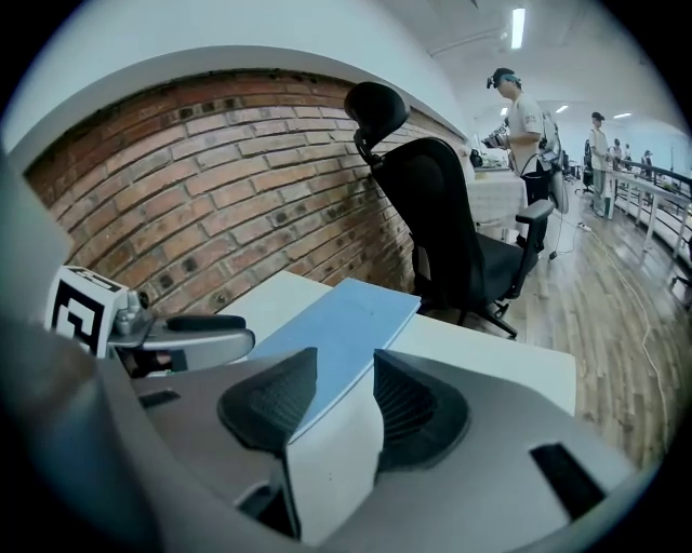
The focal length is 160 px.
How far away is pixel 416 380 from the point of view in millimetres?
70

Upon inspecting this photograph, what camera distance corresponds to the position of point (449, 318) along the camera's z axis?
0.942 metres

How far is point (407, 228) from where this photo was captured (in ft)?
3.256

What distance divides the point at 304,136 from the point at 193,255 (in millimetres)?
525

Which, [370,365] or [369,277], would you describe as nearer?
[370,365]

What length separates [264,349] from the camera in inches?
8.36

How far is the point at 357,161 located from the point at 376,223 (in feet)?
0.995

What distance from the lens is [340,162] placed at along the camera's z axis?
1.950 ft

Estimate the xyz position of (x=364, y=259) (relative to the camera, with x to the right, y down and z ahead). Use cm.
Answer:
(9.3, -5.5, 75.6)

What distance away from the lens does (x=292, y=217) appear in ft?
1.638

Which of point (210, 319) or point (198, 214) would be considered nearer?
point (210, 319)

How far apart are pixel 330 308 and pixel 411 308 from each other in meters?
0.120

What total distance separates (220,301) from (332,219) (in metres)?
0.465

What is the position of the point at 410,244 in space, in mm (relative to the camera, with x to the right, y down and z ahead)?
(437, -180, 1043)

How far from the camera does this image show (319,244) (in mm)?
583

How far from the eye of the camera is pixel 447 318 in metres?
0.948

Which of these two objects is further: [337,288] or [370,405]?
[337,288]

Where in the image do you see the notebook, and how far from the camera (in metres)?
(329, 329), 0.210 metres
